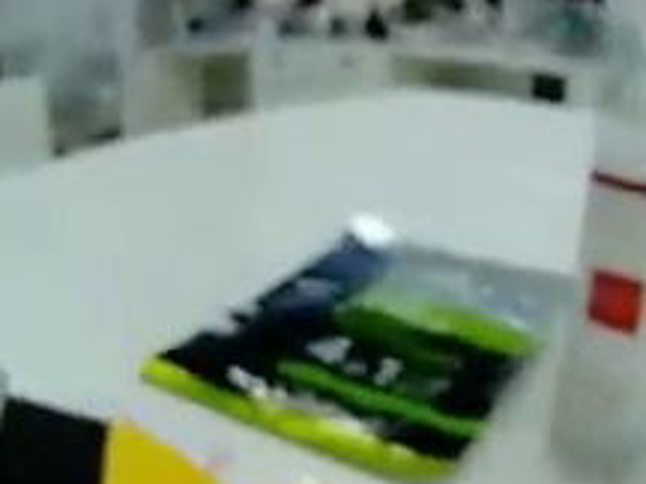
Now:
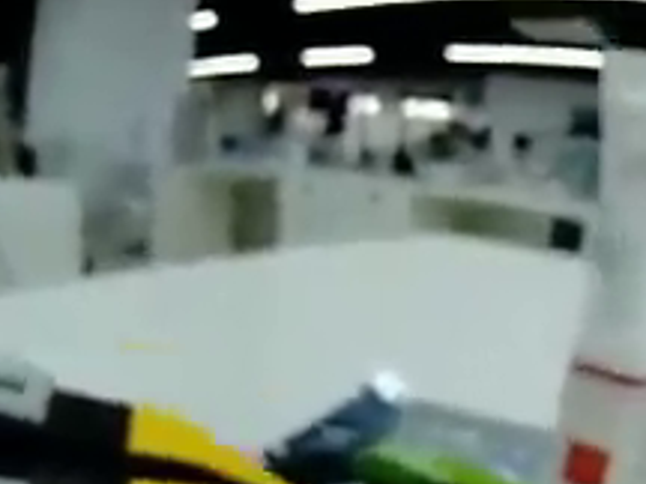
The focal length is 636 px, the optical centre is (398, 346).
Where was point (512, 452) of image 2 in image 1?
[517, 297]
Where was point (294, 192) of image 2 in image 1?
[265, 64]
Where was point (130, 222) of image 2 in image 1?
[100, 111]
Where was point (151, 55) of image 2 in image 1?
out of view
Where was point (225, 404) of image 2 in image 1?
[194, 268]
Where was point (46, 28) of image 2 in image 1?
out of view
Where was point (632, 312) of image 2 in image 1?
out of view
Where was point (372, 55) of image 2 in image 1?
out of view
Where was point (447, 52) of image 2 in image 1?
out of view
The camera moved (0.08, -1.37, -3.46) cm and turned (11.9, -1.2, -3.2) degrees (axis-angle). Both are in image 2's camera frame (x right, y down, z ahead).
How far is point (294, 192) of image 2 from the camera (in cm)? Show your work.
In image 1: (265, 64)
Lens distortion: too large to triangulate
Depth by eye: about 308.6 cm
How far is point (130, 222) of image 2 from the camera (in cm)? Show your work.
In image 1: (100, 111)
Lens distortion: too large to triangulate
Depth by eye: about 363.2 cm
